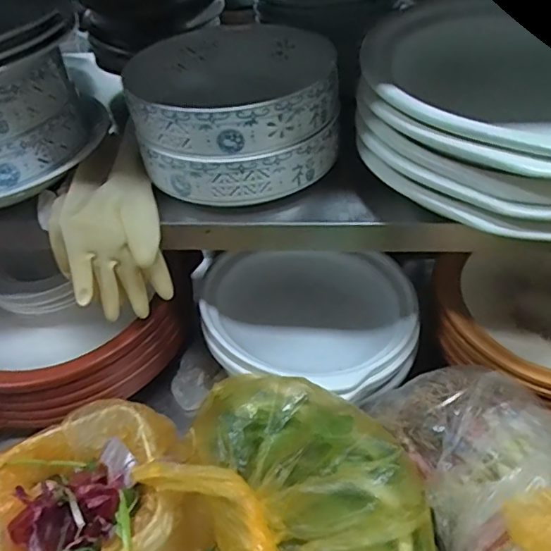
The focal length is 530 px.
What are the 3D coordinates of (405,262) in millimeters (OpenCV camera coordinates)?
(249, -25, 1016)

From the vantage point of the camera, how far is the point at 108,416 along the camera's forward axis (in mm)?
627

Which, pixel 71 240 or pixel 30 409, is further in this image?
pixel 30 409

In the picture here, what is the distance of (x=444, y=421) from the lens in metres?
0.589

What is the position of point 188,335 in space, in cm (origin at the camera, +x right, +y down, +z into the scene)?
(-14.0, 9.7, 85.1)

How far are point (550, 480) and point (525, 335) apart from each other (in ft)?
0.956

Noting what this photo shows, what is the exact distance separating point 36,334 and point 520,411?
0.683 meters

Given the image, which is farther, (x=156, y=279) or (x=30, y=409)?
(x=30, y=409)

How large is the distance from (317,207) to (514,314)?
35.9 centimetres

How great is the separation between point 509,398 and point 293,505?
0.272m

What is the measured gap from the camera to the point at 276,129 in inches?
22.38

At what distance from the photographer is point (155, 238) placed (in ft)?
2.035

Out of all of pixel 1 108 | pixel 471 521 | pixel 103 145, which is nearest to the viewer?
pixel 471 521

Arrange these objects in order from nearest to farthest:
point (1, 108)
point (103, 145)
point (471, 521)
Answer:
point (471, 521), point (1, 108), point (103, 145)

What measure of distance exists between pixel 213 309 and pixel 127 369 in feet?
0.477

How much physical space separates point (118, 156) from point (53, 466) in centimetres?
38.9

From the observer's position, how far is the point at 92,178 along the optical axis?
2.180 feet

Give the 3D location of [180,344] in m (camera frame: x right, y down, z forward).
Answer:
(-0.146, 0.105, 0.810)

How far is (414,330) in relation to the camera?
2.384 feet

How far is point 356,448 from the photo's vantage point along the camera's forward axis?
1.760 ft

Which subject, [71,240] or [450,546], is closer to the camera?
[450,546]

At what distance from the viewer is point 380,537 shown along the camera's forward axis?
1.662ft

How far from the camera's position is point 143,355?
0.748 meters
